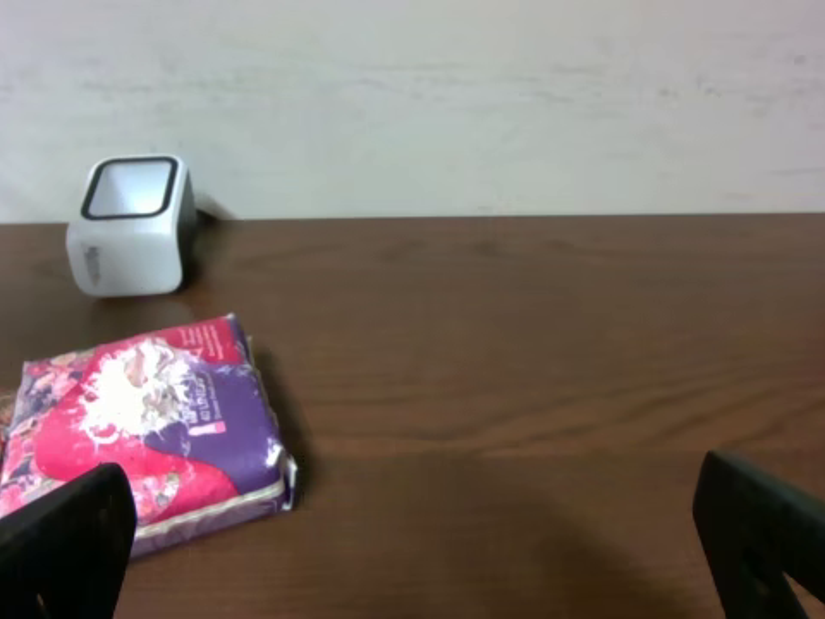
Prompt: Gripper needs to go left or right to reach the pink-and-purple packet at [146, 403]?
(A) left (B) right
Response: A

Prompt: What's the straight-line gap from fingertip to the small white box at [131, 231]?
(A) 26.1in (B) 16.7in (C) 40.7in
Response: B

Prompt: 4.6in forward along the gripper axis — would that still leave it short of the pink-and-purple packet at [146, 403]?
(A) No (B) Yes
Response: B

